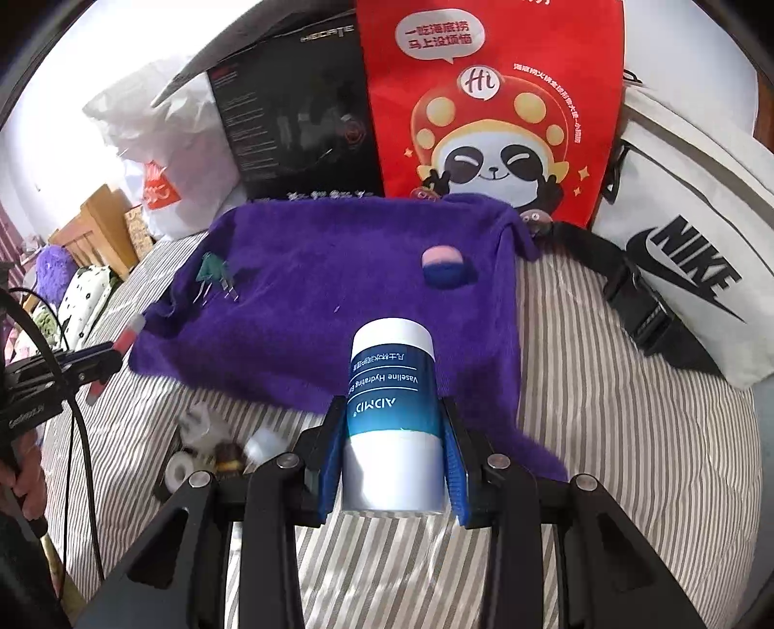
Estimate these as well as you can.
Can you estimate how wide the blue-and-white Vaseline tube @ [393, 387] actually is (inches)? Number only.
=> 1.3
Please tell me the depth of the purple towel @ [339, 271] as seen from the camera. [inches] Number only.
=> 10.5
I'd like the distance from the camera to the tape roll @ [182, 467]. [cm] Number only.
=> 14.6
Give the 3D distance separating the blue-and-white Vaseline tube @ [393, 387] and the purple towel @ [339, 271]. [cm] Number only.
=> 19.1
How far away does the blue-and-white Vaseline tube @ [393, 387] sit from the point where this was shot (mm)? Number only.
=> 98
